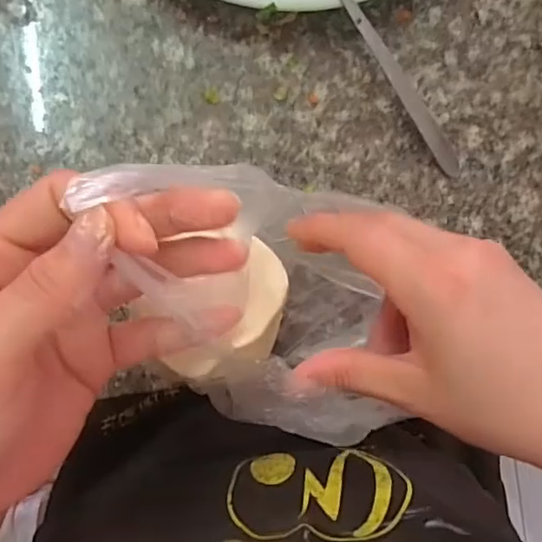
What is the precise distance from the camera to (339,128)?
0.322 m

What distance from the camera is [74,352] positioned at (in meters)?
0.202

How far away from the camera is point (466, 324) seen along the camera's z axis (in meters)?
0.198

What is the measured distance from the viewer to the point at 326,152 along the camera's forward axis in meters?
0.321

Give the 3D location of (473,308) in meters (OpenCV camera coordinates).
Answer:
(0.071, 0.013, 0.198)

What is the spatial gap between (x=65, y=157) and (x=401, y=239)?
19.3cm

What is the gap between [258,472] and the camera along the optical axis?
31.4 centimetres

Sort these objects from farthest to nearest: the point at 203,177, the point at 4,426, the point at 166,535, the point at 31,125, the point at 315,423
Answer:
the point at 31,125
the point at 166,535
the point at 315,423
the point at 203,177
the point at 4,426

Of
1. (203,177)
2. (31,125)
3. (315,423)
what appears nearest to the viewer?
(203,177)

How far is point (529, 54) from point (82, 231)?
29.5 centimetres

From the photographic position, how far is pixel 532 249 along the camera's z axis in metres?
0.330

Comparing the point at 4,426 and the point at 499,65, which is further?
the point at 499,65

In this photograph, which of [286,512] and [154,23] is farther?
[154,23]

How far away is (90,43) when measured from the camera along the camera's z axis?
1.023 ft

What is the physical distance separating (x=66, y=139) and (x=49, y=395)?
162 mm

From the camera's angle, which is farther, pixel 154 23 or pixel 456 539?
pixel 154 23

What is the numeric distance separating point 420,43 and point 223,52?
4.52 inches

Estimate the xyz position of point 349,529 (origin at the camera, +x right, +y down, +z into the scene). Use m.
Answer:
(0.038, 0.124, 0.269)

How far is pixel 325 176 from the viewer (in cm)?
32.1

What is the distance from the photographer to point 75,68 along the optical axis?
0.309 m

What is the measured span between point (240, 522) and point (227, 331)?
0.126 metres

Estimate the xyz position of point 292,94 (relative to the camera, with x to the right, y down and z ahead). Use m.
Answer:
(0.012, -0.100, 0.322)

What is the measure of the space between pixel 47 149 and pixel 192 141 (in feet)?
0.255
